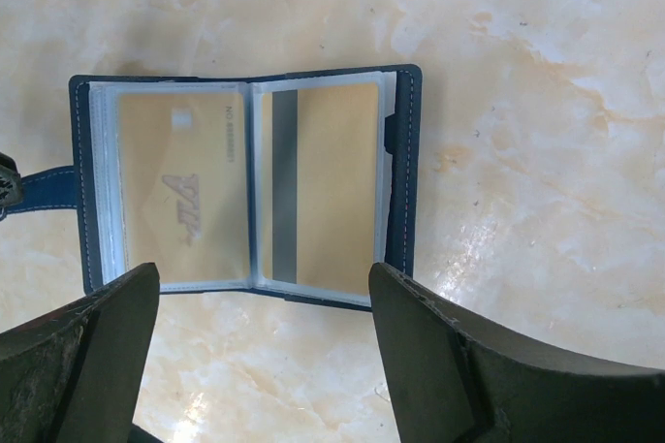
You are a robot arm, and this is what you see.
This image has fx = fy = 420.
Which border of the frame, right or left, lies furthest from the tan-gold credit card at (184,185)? right
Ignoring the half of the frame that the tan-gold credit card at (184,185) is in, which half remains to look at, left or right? right
